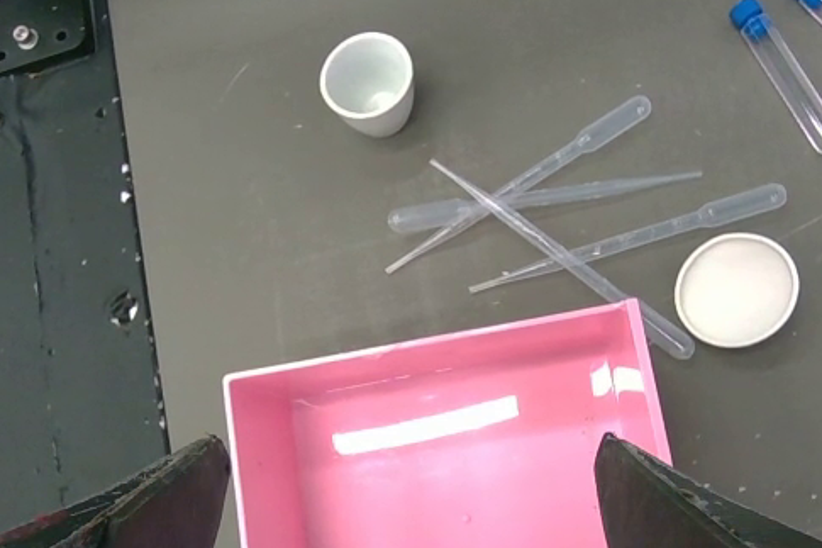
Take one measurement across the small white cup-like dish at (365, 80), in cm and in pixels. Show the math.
True size ≈ 4.7 cm
Opposite edges: (366, 33), (366, 133)
Size in pixels = 133 - 33 = 100 px
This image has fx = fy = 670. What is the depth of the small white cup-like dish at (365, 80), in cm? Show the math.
Distance from the camera = focal length × true size / size in pixels = 670 × 4.7 / 100 = 31.5 cm
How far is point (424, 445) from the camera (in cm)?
32.4
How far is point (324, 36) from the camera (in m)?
0.371
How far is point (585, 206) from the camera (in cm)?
33.1
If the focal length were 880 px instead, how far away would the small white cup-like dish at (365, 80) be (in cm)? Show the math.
Distance from the camera = focal length × true size / size in pixels = 880 × 4.7 / 100 = 41.4 cm
